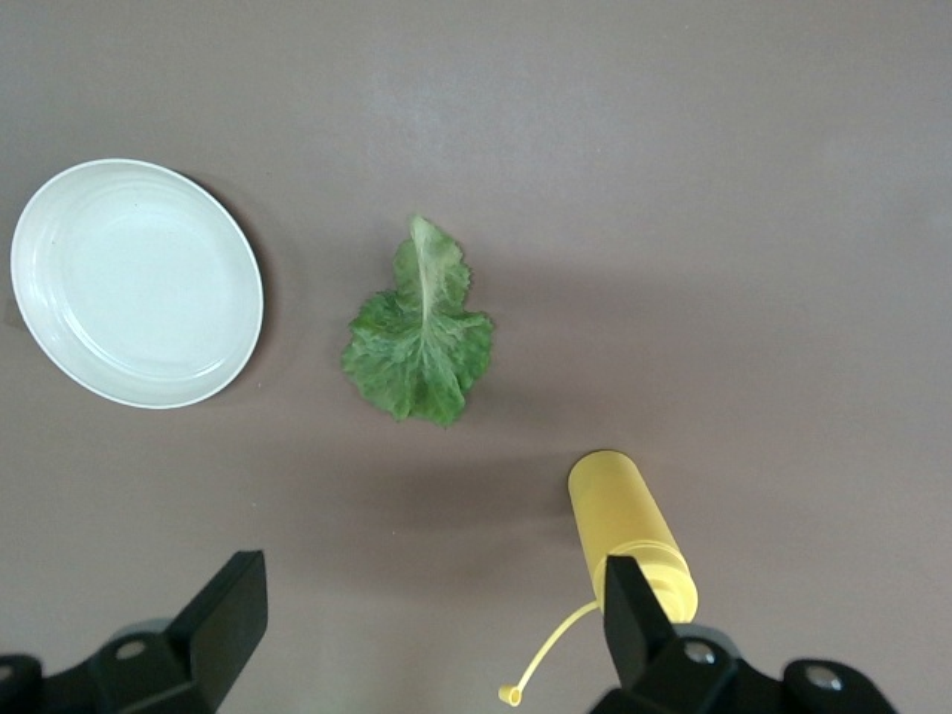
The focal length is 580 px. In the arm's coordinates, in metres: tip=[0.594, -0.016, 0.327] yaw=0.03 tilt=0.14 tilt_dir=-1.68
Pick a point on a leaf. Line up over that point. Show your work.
Leaf: pixel (414, 357)
Spot straight below the gripper: (469, 334)
Error right in the image ≈ -0.046 m
Error up in the image ≈ -0.018 m
Image right, in the arm's axes = (cos(yaw), sin(yaw)) = (cos(0.03), sin(0.03)) = (1.000, 0.030)
Image up, in the arm's axes = (-sin(yaw), cos(yaw)) = (-0.030, 1.000)
Move = error right * image right + error up * image up = -0.046 * (1.000, 0.030) + (-0.018) * (-0.030, 1.000) = (-0.045, -0.019) m
Goal = tip + move = (0.594, -0.016) + (-0.045, -0.019) = (0.549, -0.035) m
Length of the move = sqrt((-0.045)^2 + (-0.019)^2) = 0.049 m
Lined up to begin with (within 0.02 m)? 0.049 >= 0.02, so no
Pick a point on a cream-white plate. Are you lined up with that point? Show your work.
Cream-white plate: pixel (137, 278)
Spot straight below the gripper: (469, 334)
Error right in the image ≈ -0.271 m
Error up in the image ≈ 0.049 m
Image right, in the arm's axes = (cos(yaw), sin(yaw)) = (cos(0.03), sin(0.03)) = (1.000, 0.030)
Image up, in the arm's axes = (-sin(yaw), cos(yaw)) = (-0.030, 1.000)
Move = error right * image right + error up * image up = -0.271 * (1.000, 0.030) + 0.049 * (-0.030, 1.000) = (-0.272, 0.041) m
Goal = tip + move = (0.594, -0.016) + (-0.272, 0.041) = (0.322, 0.025) m
Length of the move = sqrt((-0.272)^2 + 0.041^2) = 0.275 m
Lined up (within 0.02 m)? 0.275 >= 0.02, so no
